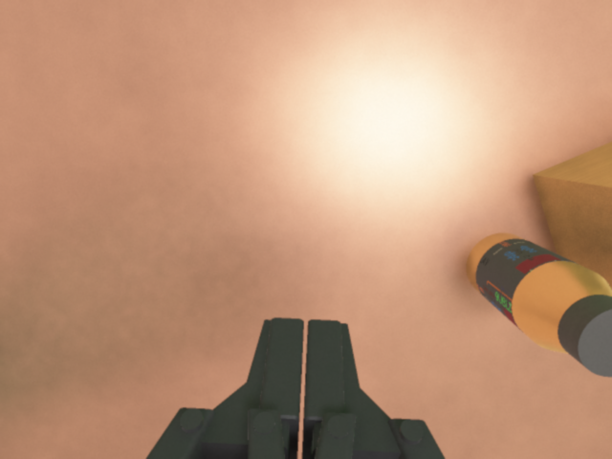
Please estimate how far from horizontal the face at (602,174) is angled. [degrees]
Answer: Around 90 deg.
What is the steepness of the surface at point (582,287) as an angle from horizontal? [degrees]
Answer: Around 67 deg.
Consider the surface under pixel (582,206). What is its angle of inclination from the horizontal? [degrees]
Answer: Around 90 deg.
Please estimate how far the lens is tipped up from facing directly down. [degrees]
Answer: Around 13 deg.
